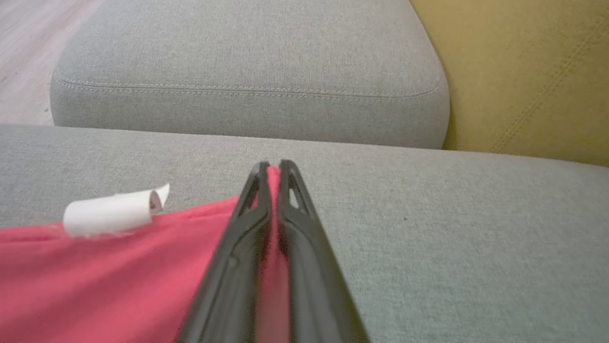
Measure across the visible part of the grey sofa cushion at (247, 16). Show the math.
Real size: about 49.2 cm
Opposite edges: (100, 8), (422, 27)
Size in pixels = sqrt((422 - 100)^2 + (27 - 8)^2) = 323 px
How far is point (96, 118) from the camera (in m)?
0.380
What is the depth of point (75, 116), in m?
0.384
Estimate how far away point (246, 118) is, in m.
0.370
